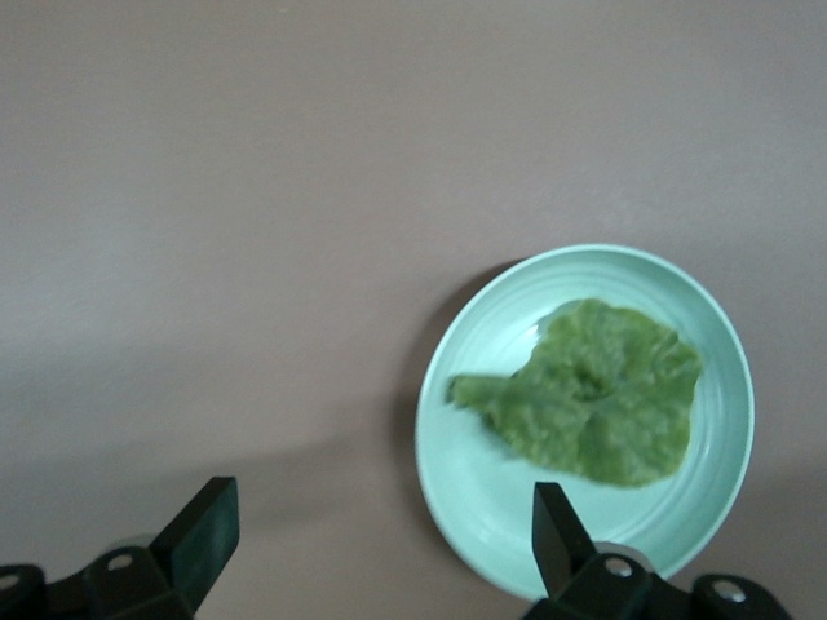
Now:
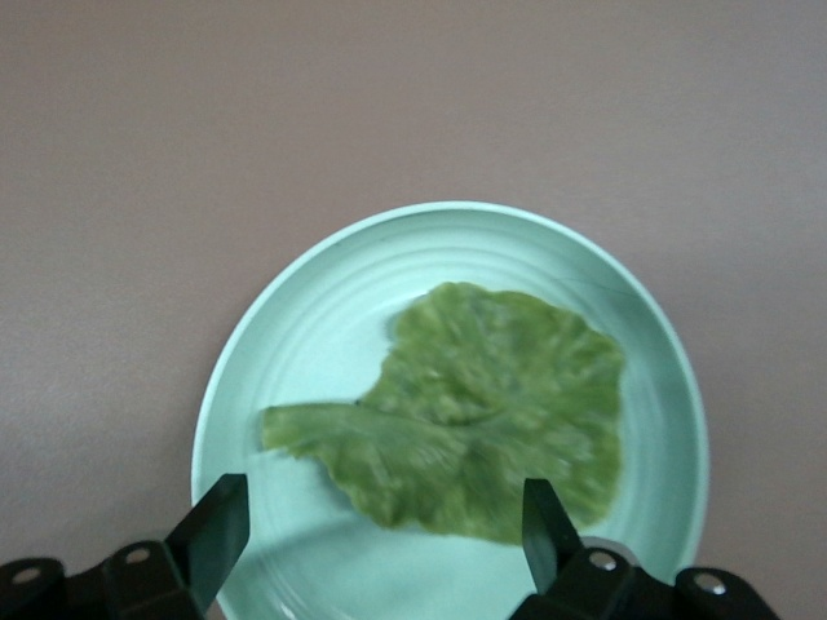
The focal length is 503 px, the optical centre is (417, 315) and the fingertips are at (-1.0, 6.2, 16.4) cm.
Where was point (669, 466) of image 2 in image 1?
[723, 444]
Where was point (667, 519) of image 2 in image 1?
[715, 480]
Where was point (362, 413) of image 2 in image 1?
[520, 385]
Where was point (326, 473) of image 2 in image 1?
[493, 422]
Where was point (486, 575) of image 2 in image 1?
[583, 503]
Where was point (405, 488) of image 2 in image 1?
[547, 439]
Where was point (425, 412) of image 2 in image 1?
[559, 388]
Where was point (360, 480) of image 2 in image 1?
[518, 429]
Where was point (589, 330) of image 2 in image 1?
[679, 341]
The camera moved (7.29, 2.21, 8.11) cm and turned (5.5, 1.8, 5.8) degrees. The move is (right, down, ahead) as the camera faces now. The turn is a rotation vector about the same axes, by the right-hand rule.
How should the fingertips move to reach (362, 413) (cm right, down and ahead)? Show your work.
In image 1: (520, 385)
Lens distortion: small
Without the rotation = (520, 385) rotated by (-5.5, -1.8, -5.8) degrees = (514, 424)
Disparity in x = 514 - 362 = 152 px
Pixels from centre = 514 - 417 = 97 px
Depth = (focal length × move right - pixels from centre × move ahead) / disparity = (503 × 7.29 - 97 × 8.11) / 152 = (3666.87 - 786.67) / 152 = 2880.2 / 152 = 18.9 cm
Right of the camera = (x - centre x) × depth / focal length = (362 - 417) × 18.9 / 503 = -2.1 cm
Down from the camera = (y - centre y) × depth / focal length = (413 - 315) × 18.9 / 503 = 3.7 cm
Offset = (right, down, depth) - fingertips = (-2.1, 3.7, 18.9) - (-1.0, 6.2, 16.4) = (-1.1, -2.5, 2.5) cm
If I closed now, would that point be between the fingertips? no
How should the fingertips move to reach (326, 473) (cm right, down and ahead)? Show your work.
In image 1: (493, 422)
Lens distortion: small
Without the rotation = (493, 422) rotated by (-5.5, -1.8, -5.8) degrees = (492, 465)
Disparity in x = 492 - 326 = 166 px
Pixels from centre = 492 - 417 = 75 px
Depth = (focal length × move right - pixels from centre × move ahead) / disparity = (503 × 7.29 - 75 × 8.11) / 166 = (3666.87 - 608.25) / 166 = 3058.62 / 166 = 18.4 cm
Right of the camera = (x - centre x) × depth / focal length = (326 - 417) × 18.4 / 503 = -3.3 cm
Down from the camera = (y - centre y) × depth / focal length = (473 - 315) × 18.4 / 503 = 5.8 cm
Offset = (right, down, depth) - fingertips = (-3.3, 5.8, 18.4) - (-1.0, 6.2, 16.4) = (-2.3, -0.4, 2.0) cm
If I closed now, would that point be between the fingertips? no
